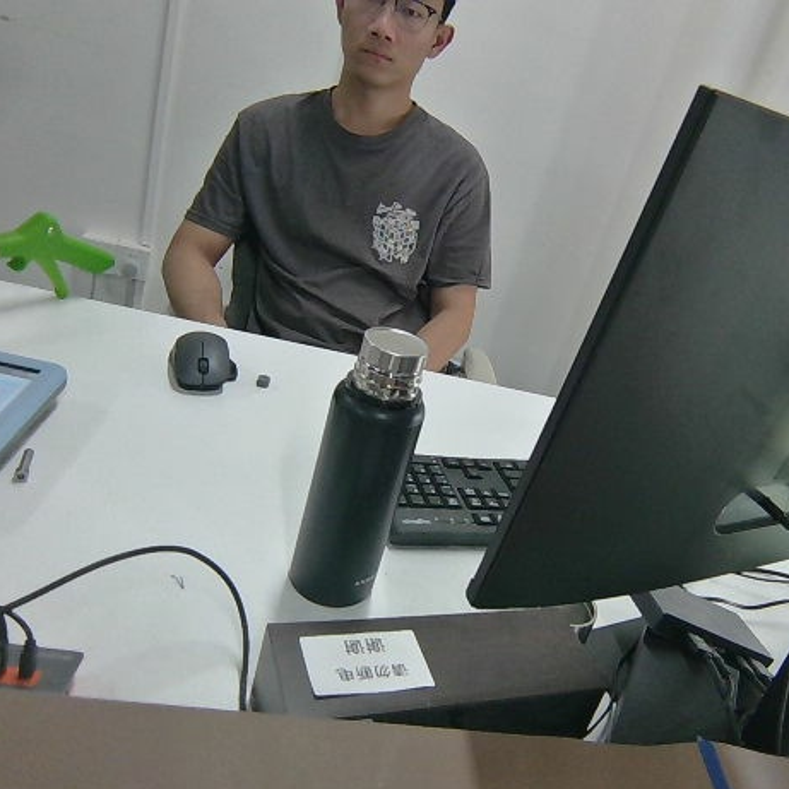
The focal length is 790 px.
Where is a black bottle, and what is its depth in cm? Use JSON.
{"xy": [375, 415], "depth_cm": 56.8}
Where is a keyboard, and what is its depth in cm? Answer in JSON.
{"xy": [456, 497], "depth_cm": 79.2}
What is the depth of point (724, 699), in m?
0.646
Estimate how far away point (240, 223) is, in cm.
140.9
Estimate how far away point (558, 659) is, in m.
0.595
